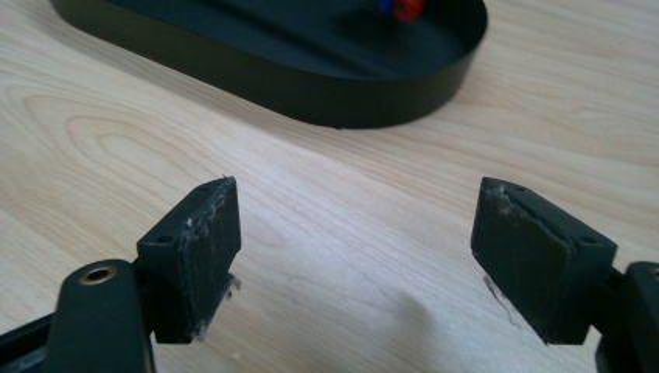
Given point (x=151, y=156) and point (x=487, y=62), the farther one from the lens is point (x=487, y=62).
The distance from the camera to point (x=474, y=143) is 169 mm.
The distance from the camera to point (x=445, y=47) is 214 mm.
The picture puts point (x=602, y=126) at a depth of 183 mm.
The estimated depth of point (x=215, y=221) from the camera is 79 mm.
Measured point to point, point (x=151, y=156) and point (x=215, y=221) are 93 mm apart.
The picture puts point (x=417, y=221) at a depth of 140 mm.
